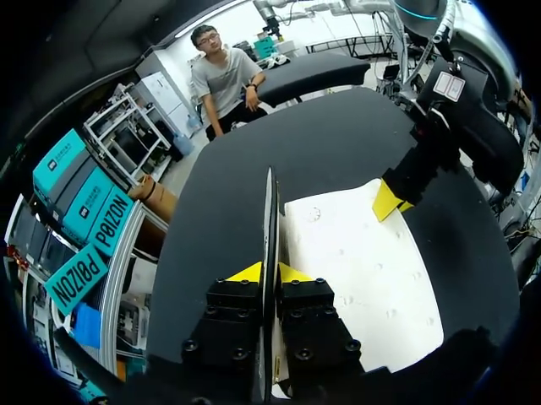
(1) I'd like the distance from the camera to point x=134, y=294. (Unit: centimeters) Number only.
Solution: 82
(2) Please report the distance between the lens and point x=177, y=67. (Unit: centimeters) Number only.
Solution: 344
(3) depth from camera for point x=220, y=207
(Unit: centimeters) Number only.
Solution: 39
